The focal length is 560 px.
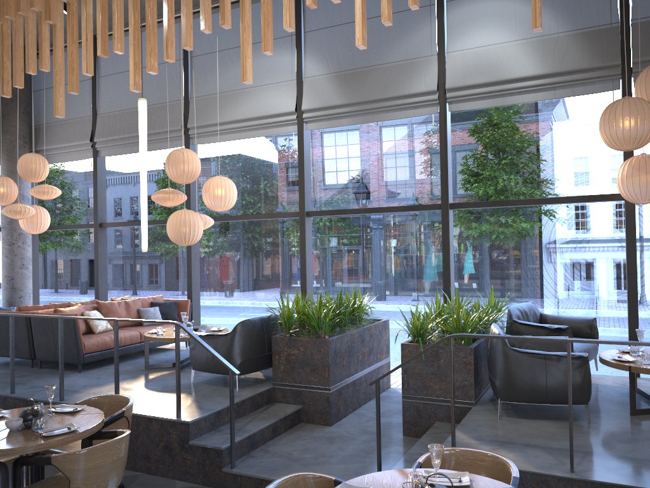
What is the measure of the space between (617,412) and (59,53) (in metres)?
6.76

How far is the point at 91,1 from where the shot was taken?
243 inches

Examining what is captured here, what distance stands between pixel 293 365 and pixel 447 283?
7.65ft

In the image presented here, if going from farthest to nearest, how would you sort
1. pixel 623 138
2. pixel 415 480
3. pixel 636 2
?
pixel 636 2 → pixel 623 138 → pixel 415 480

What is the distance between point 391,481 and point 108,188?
114ft

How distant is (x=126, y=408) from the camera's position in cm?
467

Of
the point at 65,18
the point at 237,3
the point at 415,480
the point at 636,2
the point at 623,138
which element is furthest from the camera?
the point at 65,18

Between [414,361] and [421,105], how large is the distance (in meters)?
3.51

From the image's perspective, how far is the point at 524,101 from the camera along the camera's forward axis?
22.2ft

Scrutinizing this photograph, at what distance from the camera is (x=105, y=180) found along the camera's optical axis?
33.0 ft

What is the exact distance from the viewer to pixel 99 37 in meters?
6.00

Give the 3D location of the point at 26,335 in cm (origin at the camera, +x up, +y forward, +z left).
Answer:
(-119, 735, 389)

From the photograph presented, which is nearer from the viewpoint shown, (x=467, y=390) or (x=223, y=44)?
(x=467, y=390)

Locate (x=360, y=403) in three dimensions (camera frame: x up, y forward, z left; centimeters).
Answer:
(-185, 654, -42)

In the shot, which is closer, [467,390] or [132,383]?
[467,390]

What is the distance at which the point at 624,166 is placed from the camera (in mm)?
5369

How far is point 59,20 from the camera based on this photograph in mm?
6352

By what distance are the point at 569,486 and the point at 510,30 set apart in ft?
17.4

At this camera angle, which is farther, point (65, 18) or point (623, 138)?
point (65, 18)

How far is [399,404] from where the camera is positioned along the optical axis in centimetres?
662

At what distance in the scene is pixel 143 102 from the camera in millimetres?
3735

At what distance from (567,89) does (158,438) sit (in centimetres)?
578

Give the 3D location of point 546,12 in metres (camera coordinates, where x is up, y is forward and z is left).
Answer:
(2.73, 6.64, -2.61)
